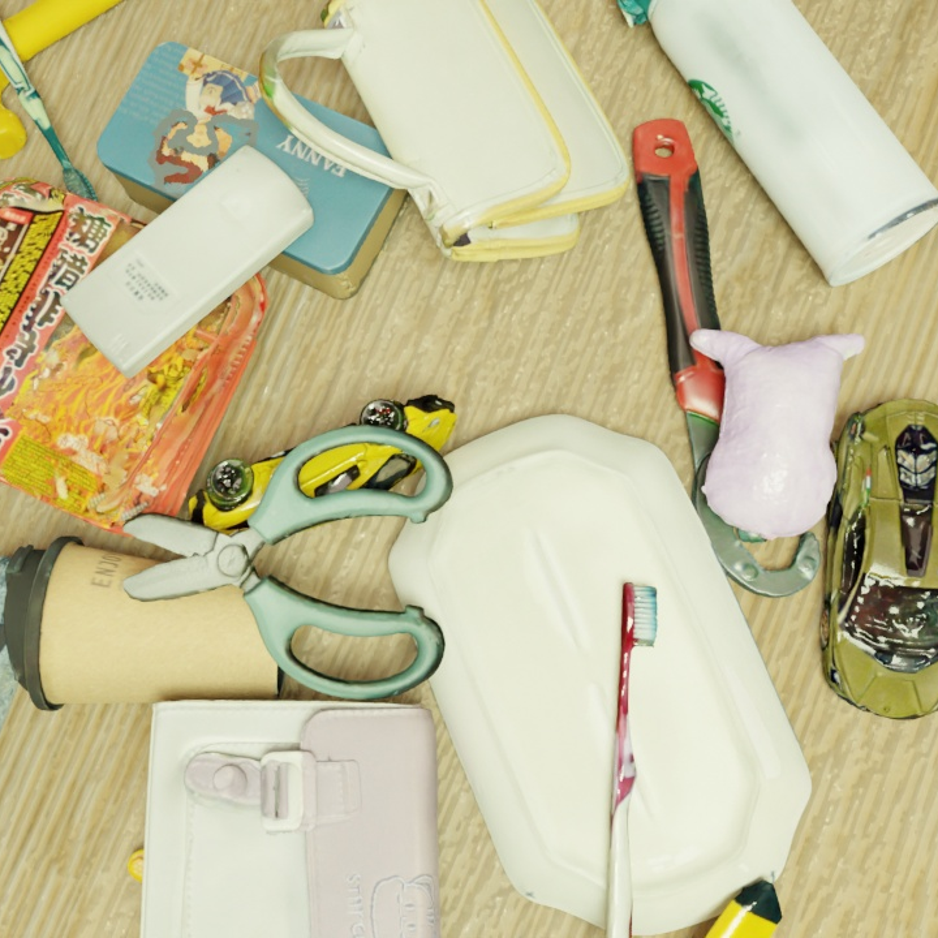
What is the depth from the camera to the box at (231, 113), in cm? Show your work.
Edge pixels: (122, 101), (390, 229)
Actual span across the line of sight ≈ 17.0 cm
Apparent span = √((390 − 122)² + (229 − 101)²) = 297 px
Focal length ≈ 1200 px
Distance from the camera = focal length × actual span / apparent span = 1200 × 17.0 / 297 = 68.7 cm
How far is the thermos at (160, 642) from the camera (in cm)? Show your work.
Edge pixels: (2, 627), (253, 615)
Actual span across the line of sight ≈ 13.2 cm
Apparent span = √((253 − 2)² + (627 − 615)²) = 251 px
Distance from the camera = focal length × actual span / apparent span = 1200 × 13.2 / 251 = 63.1 cm
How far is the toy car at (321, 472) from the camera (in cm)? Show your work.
Edge pixels: (185, 518), (455, 410)
Actual span across the line of sight ≈ 15.4 cm
Apparent span = √((455 − 185)² + (518 − 410)²) = 291 px
Distance from the camera = focal length × actual span / apparent span = 1200 × 15.4 / 291 = 63.5 cm
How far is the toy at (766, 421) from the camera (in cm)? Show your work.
Edge pixels: (776, 346), (776, 539)
Actual span across the line of sight ≈ 9.6 cm
Apparent span = 539 − 346 = 193 px
Distance from the camera = focal length × actual span / apparent span = 1200 × 9.6 / 193 = 59.7 cm
